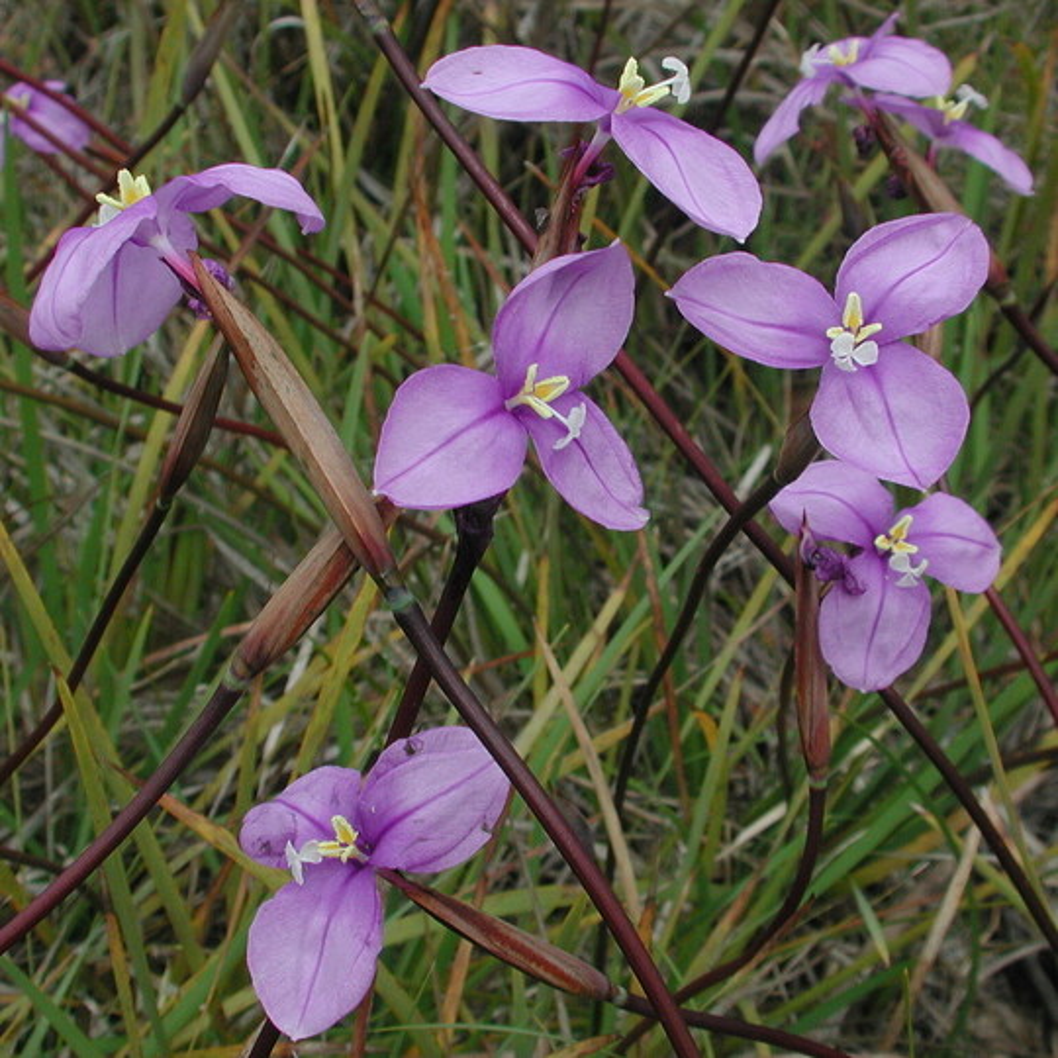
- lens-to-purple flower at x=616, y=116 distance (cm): 29.1
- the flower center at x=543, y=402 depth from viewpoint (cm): 27.9
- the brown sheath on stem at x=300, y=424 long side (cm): 4.5
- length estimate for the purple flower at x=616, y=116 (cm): 4.5
